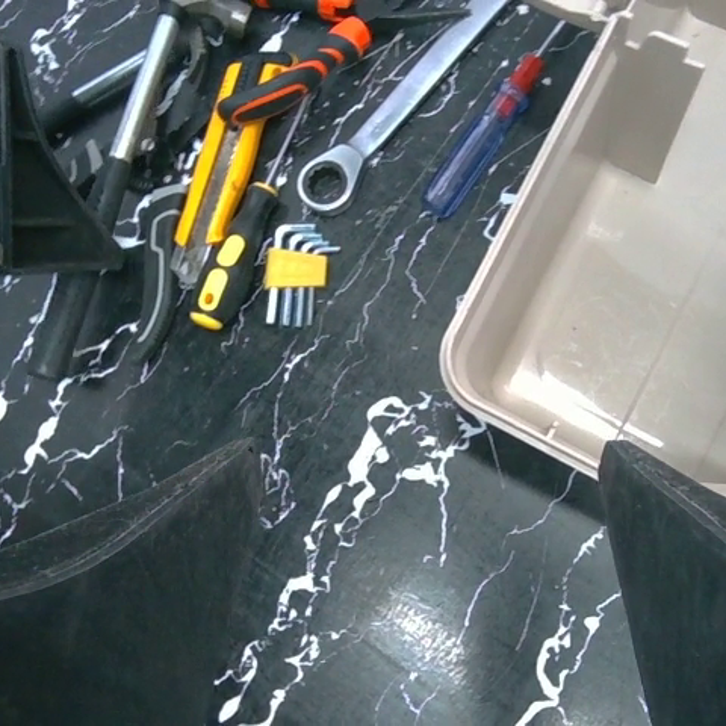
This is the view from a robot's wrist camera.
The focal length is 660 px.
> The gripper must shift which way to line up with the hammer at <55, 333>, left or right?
Left.
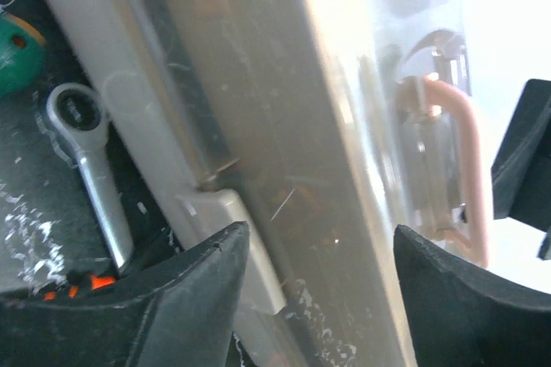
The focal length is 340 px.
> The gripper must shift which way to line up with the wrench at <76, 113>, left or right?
Left.
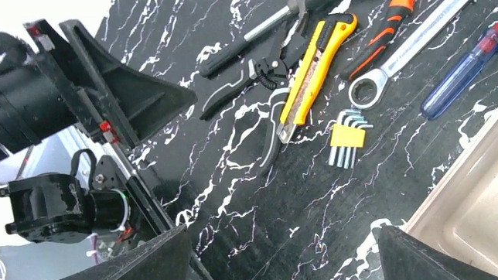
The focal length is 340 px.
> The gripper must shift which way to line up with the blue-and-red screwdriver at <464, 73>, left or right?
Right.
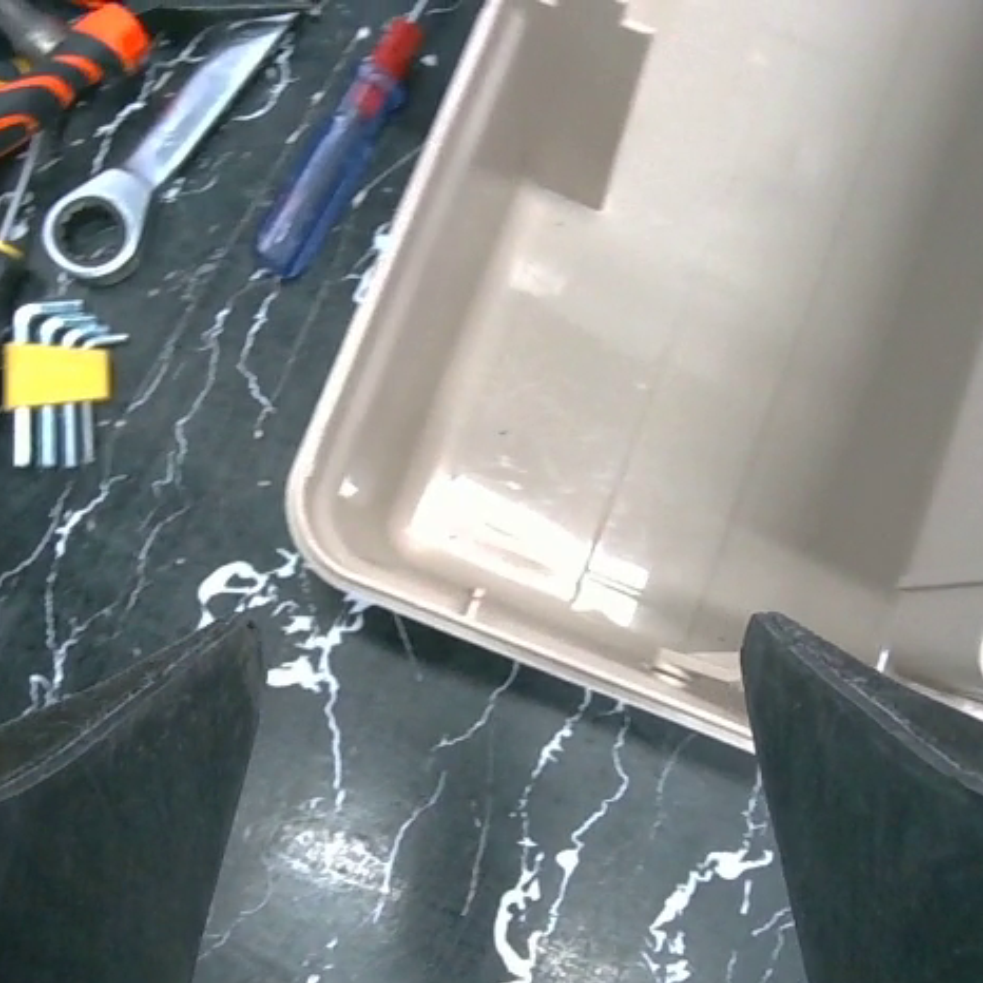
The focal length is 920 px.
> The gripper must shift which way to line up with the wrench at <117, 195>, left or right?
Left.
